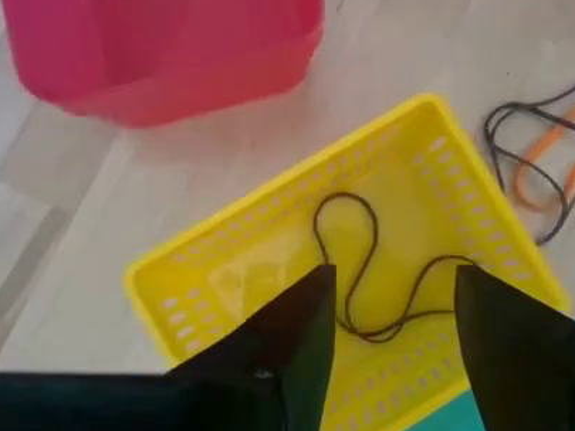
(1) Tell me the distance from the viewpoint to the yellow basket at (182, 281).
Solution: ~22.1 cm
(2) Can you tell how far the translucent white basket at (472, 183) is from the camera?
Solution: translucent white basket not visible
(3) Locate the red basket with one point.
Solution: (151, 19)
